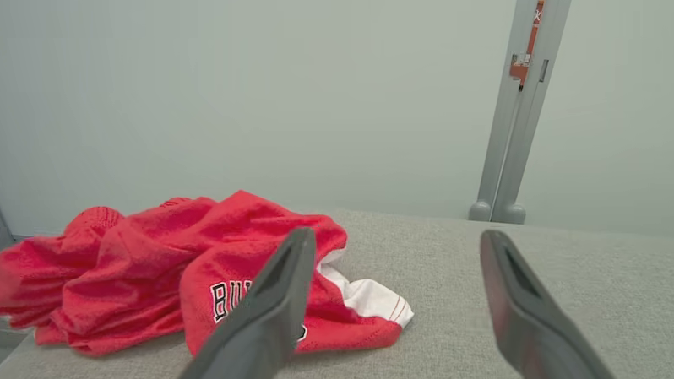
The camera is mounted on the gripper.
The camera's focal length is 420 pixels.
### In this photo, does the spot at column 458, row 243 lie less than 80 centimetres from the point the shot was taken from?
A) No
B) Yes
B)

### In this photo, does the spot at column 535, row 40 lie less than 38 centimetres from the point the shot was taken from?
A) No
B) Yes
A)

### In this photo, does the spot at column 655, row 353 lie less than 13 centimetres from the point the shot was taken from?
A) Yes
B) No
B)

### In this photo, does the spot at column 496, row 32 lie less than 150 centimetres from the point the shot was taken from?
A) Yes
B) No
A)

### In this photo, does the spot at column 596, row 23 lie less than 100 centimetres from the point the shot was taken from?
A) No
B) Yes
B)

